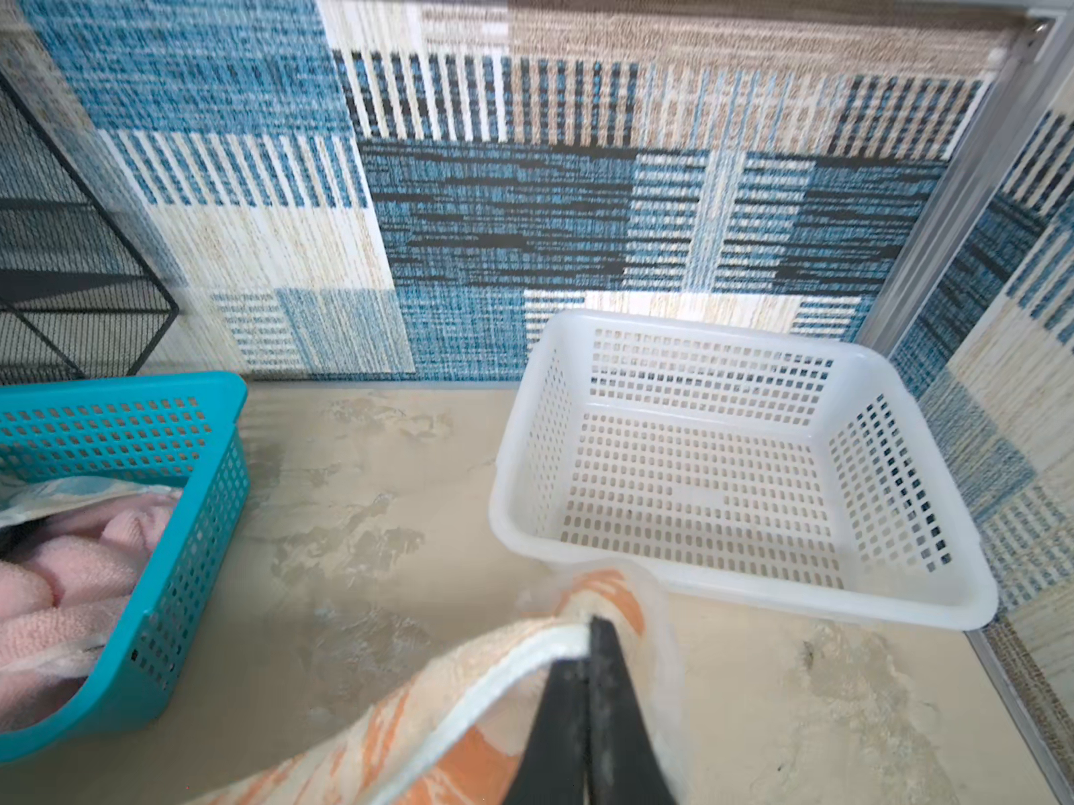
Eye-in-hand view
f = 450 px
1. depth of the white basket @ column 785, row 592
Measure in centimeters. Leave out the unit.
29.2
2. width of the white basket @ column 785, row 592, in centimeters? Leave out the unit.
35.5
